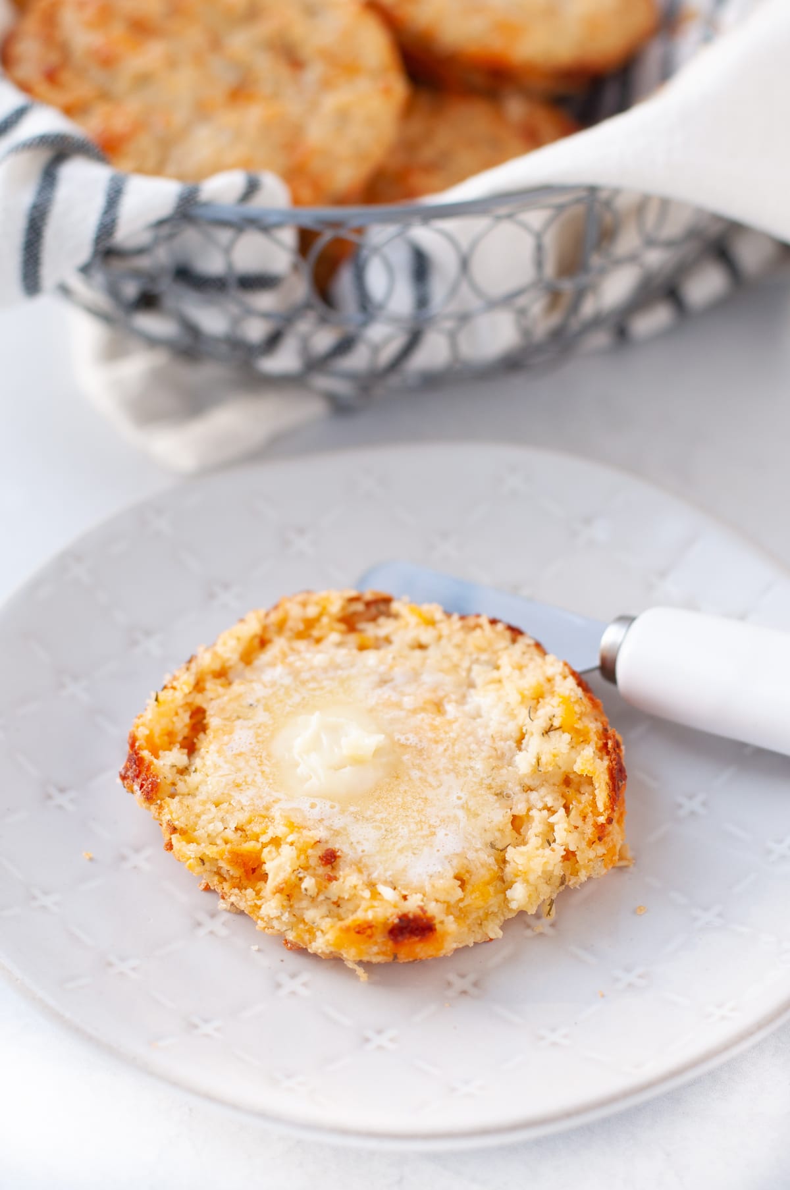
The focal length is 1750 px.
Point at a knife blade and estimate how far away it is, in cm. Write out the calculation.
Location: (495, 607)
Opposite edges: (371, 567), (600, 645)
Apparent size = sqrt((600 - 371)^2 + (645 - 567)^2) = 242 px
Physical size ≈ 4.8 cm
Distance = focal length * physical size / apparent size = 1750 * 4.8 / 242 = 34.7 cm
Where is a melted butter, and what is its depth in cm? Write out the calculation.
Location: (333, 755)
Opposite edges: (272, 751), (394, 757)
Apparent size = sqrt((394 - 272)^2 + (757 - 751)^2) = 122 px
Physical size ≈ 2.1 cm
Distance = focal length * physical size / apparent size = 1750 * 2.1 / 122 = 30.1 cm
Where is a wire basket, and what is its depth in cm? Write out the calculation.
Location: (400, 282)
Opposite edges: (72, 296), (723, 234)
Apparent size = sqrt((723 - 72)^2 + (296 - 234)^2) = 654 px
Physical size ≈ 14.2 cm
Distance = focal length * physical size / apparent size = 1750 * 14.2 / 654 = 38.0 cm
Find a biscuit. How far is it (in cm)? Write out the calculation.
Location: (378, 774)
Opposite edges: (129, 749), (621, 799)
Apparent size = sqrt((621 - 129)^2 + (799 - 749)^2) = 495 px
Physical size ≈ 8.7 cm
Distance = focal length * physical size / apparent size = 1750 * 8.7 / 495 = 30.8 cm
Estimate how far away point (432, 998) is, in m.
0.29
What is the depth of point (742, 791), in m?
0.32
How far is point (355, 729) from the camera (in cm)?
30.9
